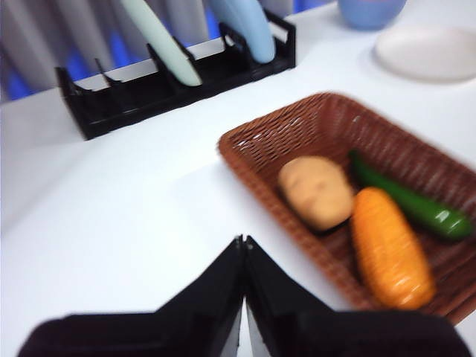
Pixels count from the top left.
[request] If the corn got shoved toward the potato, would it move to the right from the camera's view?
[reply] No.
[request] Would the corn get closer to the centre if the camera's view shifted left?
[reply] No.
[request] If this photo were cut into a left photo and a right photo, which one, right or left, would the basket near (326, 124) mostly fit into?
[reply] Right.
